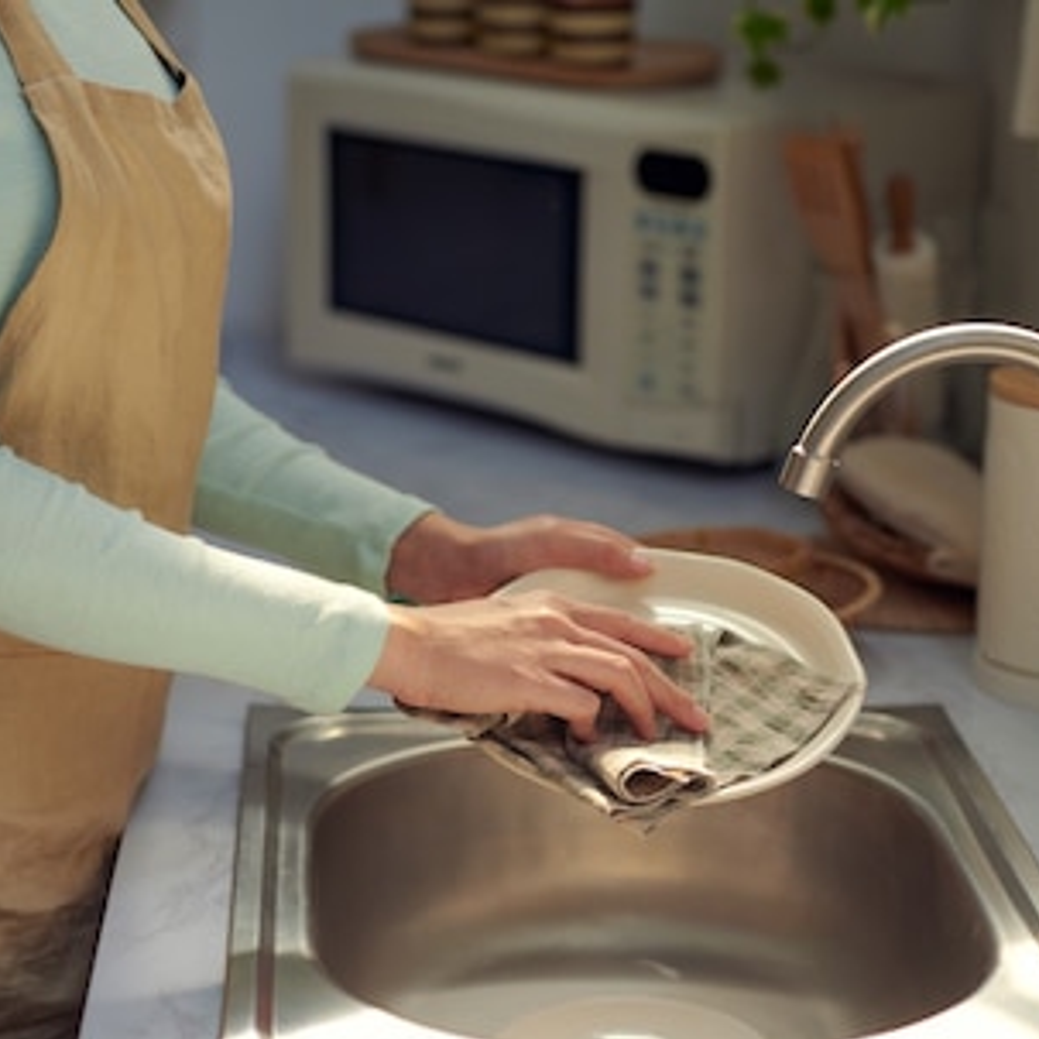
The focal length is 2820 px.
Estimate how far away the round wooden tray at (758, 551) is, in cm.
191.2
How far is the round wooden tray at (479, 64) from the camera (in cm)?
232.0
